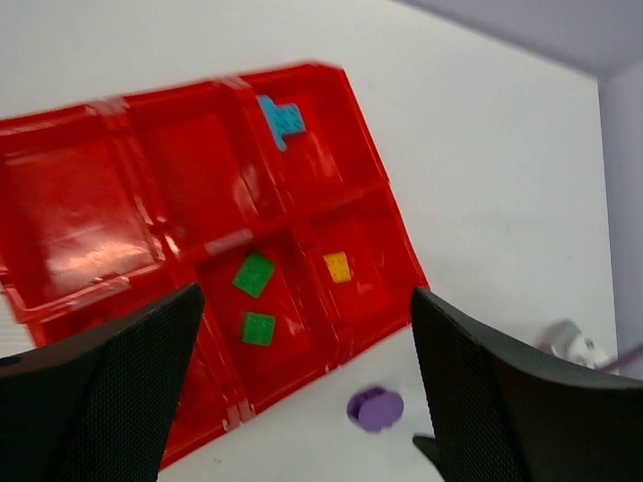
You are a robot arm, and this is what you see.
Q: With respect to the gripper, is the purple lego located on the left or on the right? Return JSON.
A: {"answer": "right"}
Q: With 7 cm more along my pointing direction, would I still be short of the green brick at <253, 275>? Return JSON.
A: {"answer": true}
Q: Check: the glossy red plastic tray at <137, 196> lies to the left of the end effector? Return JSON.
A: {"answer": true}
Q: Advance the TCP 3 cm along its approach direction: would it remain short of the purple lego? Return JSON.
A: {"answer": true}
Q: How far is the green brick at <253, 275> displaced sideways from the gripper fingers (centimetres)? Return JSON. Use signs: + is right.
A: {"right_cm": -6.8}
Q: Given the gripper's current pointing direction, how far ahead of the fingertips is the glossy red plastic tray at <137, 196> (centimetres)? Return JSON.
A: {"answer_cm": 15.9}
